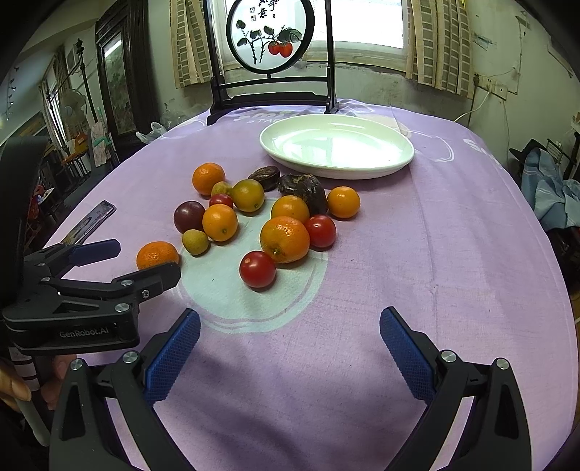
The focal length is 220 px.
* **point 405,213 vs point 471,343 closest:** point 471,343
* **distance from point 272,415 to point 341,335:** 0.077 m
* **camera depth of point 156,221:** 0.261 m
* **measured depth of point 252,184:** 0.242 m
* **camera range to point 454,161:** 0.317 m
* **est. distance point 454,161 to point 405,213:** 0.227 m
* **straight-line distance point 156,221 to point 471,343:** 0.377 m
* **camera proximity point 341,335 vs point 272,415:** point 272,415
